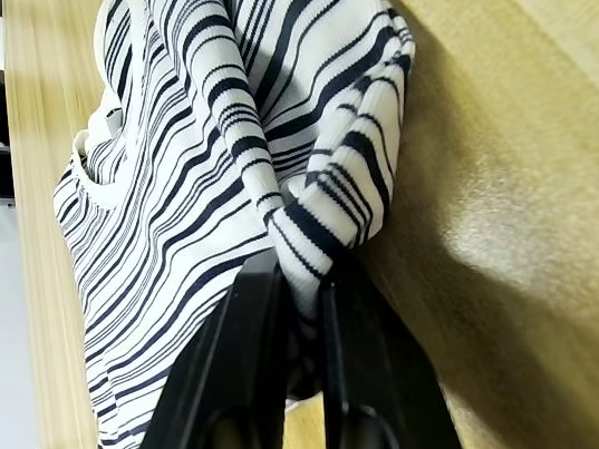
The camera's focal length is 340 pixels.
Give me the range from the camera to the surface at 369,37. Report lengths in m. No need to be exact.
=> 0.08
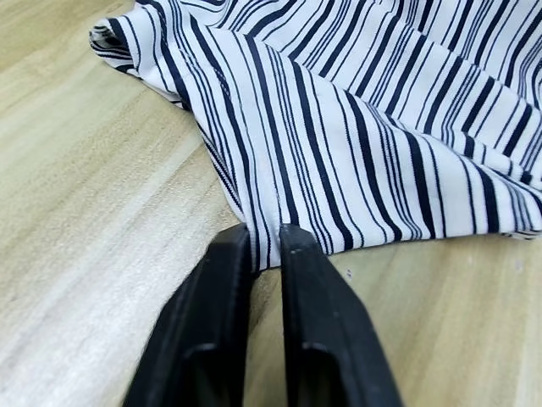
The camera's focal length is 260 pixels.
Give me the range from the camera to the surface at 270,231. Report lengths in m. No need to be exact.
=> 0.10
